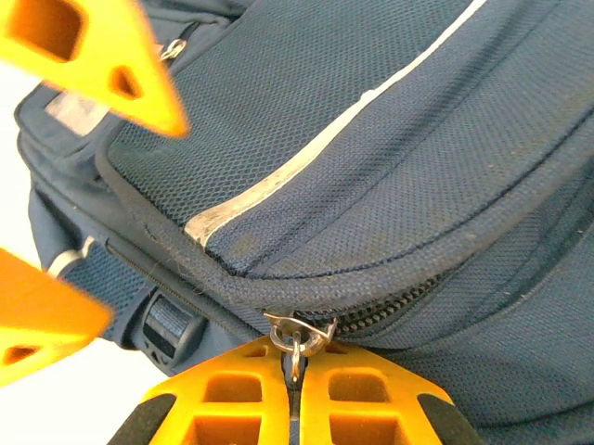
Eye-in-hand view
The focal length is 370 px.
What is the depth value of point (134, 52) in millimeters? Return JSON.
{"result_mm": 67}
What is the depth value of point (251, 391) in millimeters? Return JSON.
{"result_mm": 73}
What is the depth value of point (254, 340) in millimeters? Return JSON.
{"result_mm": 87}
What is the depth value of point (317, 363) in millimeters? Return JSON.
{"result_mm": 75}
